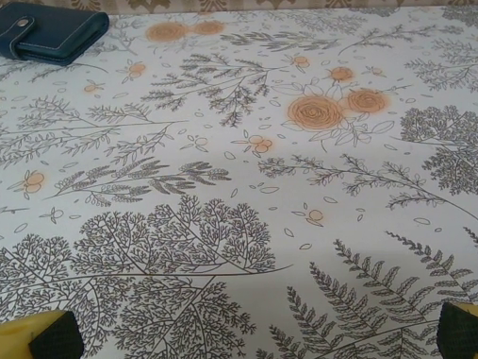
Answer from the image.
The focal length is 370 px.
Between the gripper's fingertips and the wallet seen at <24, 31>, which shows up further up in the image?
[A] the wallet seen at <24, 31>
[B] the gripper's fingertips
A

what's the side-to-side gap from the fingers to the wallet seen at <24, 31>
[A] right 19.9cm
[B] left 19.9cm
B

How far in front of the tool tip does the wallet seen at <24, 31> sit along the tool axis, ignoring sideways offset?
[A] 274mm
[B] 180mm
A

